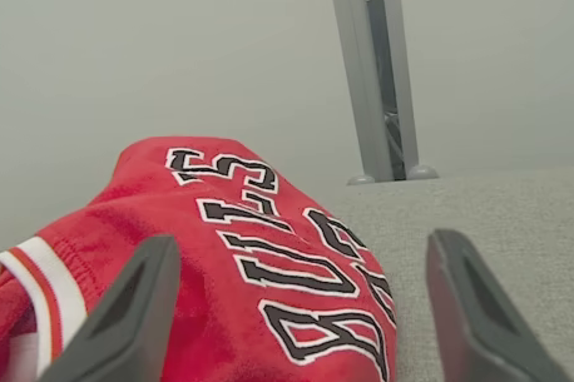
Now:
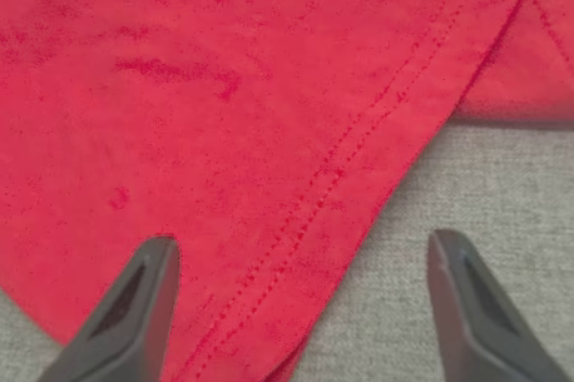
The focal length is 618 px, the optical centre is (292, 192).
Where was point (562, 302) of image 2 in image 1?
out of view
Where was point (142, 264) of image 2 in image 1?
on the gripper
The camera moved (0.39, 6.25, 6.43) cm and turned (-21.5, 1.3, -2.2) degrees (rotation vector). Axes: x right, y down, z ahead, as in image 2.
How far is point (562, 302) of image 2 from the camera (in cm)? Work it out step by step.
Same point in image 1: out of view, so can't triangulate
Estimated depth: about 12.1 cm
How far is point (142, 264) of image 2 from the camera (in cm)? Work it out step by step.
Same point in image 1: it moves with the camera, so can't triangulate
Estimated depth: about 9.5 cm
